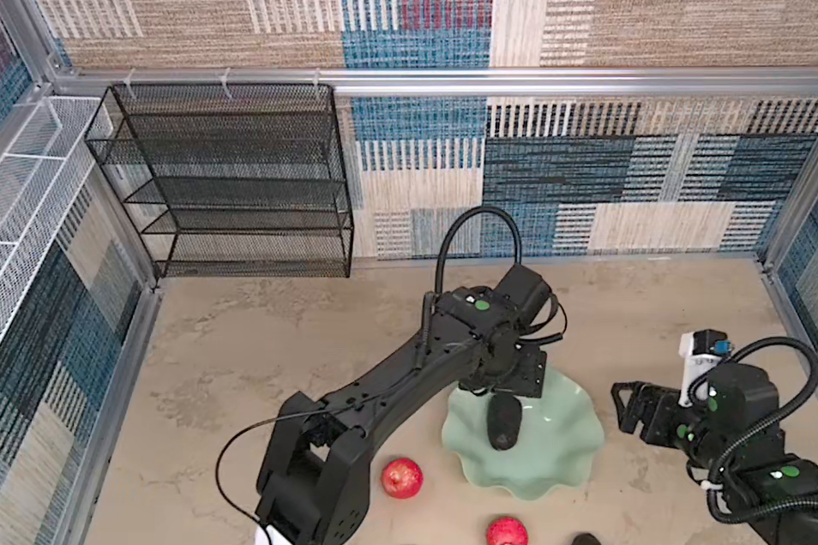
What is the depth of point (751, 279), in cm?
121.0
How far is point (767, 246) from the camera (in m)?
1.25
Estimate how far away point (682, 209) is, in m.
1.20
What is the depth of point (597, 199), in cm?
117.6
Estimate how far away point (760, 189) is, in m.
1.16
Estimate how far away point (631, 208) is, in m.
1.19
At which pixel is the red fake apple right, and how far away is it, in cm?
(508, 537), 84.7 cm
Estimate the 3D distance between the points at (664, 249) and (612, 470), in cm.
50.6
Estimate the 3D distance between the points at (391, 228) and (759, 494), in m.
0.80
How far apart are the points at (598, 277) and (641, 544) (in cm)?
50.6
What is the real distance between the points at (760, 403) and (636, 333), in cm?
50.3
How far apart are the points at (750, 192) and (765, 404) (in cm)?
66.3
